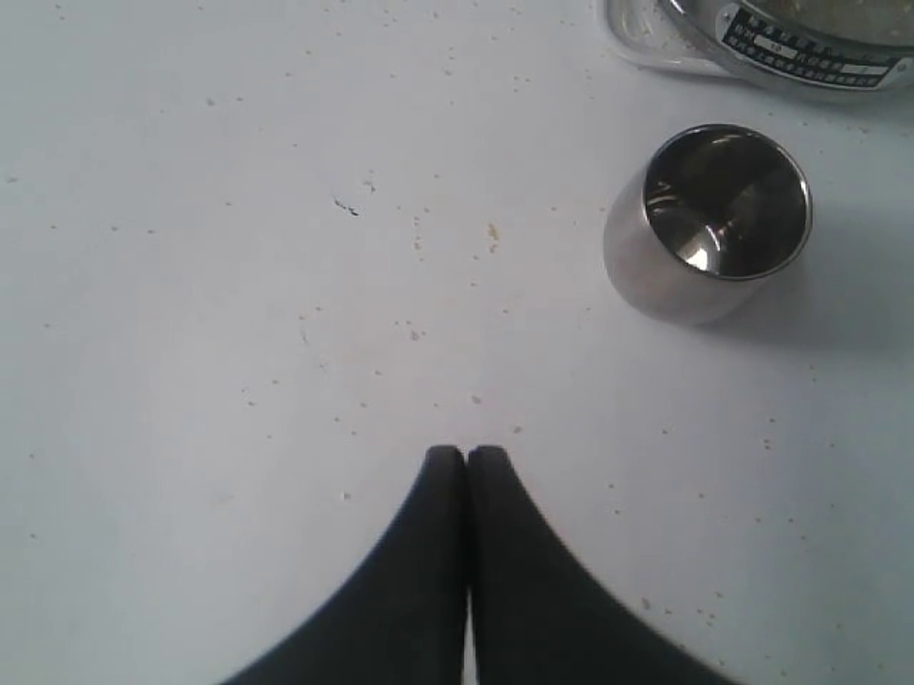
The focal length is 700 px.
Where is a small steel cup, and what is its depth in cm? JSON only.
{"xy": [711, 217], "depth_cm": 33.1}
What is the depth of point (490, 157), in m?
0.357
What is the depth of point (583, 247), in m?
0.345
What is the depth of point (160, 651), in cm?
28.5
